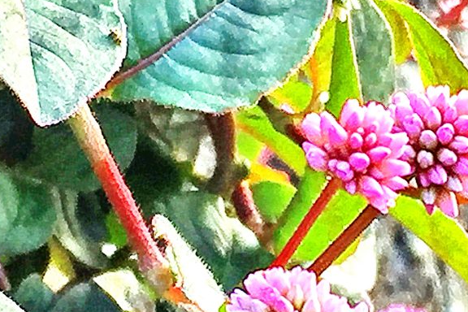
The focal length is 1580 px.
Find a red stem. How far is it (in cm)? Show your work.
Pixel: (120, 197)
Endpoints: (78, 109), (165, 288)
Apparent span = √((165 - 78)² + (288 - 109)²) = 199 px
Real span ≈ 1.3 cm
Depth = focal length × real span / apparent span = 1580 × 1.3 / 199 = 10.3 cm
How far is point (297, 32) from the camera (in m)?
0.103
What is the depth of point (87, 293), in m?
0.112
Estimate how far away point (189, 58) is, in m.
0.106
